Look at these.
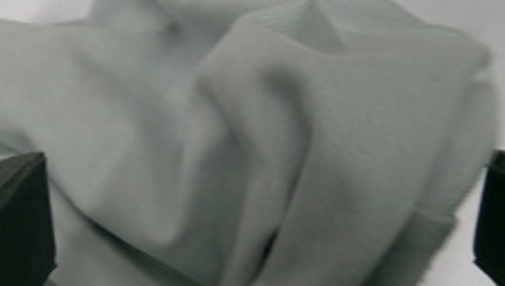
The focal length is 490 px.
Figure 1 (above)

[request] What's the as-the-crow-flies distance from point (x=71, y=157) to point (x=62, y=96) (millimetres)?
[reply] 27 millimetres
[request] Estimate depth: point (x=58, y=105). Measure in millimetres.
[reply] 187 millimetres
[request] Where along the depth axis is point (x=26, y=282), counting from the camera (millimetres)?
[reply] 83 millimetres
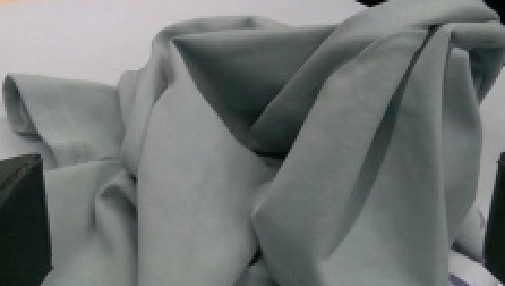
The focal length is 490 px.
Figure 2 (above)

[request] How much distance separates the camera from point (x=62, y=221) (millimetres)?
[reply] 224 millimetres
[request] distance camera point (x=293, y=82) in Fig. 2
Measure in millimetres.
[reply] 223 millimetres
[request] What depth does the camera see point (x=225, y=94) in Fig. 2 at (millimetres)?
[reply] 263 millimetres
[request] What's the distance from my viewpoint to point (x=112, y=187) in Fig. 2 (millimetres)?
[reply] 239 millimetres
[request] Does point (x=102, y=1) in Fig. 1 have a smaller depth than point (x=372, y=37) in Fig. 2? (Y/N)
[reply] N
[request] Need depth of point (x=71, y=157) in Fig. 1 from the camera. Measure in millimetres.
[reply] 179 millimetres
